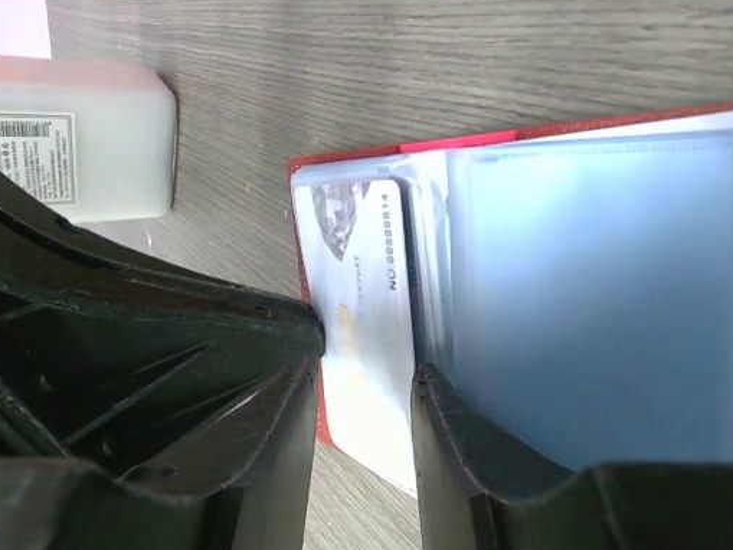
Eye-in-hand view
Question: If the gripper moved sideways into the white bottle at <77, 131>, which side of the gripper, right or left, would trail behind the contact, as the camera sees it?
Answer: right

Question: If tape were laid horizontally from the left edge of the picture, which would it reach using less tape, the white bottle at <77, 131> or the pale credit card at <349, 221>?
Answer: the white bottle

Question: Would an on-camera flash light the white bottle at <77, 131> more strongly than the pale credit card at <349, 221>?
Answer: no

